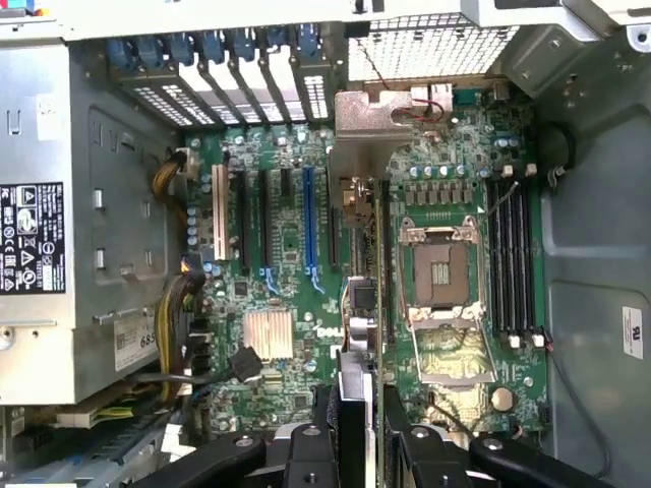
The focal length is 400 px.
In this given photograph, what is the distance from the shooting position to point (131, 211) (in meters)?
0.295

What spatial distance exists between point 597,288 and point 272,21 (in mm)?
276

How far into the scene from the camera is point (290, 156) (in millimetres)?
372

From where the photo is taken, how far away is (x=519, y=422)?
13.95 inches

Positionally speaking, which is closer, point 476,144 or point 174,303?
point 174,303

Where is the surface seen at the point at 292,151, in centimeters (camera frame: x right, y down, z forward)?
(-3.0, -9.0, 37.2)

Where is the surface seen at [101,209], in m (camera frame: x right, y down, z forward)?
(-0.144, -0.025, 0.257)

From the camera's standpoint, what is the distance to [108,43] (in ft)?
0.818

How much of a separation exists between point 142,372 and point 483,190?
1.081ft

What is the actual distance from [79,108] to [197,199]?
14.4cm

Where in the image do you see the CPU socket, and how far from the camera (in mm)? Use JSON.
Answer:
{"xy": [439, 275], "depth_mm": 360}

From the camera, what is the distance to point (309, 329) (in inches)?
14.46

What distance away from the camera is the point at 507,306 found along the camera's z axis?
0.353 m

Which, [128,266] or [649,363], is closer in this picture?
[649,363]

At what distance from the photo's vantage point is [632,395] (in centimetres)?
24.4

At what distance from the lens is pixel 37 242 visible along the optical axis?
22.8 cm

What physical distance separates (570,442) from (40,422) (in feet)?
1.317

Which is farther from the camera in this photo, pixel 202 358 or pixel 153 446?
pixel 202 358

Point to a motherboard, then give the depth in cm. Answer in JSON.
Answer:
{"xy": [267, 275], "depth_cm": 35.7}
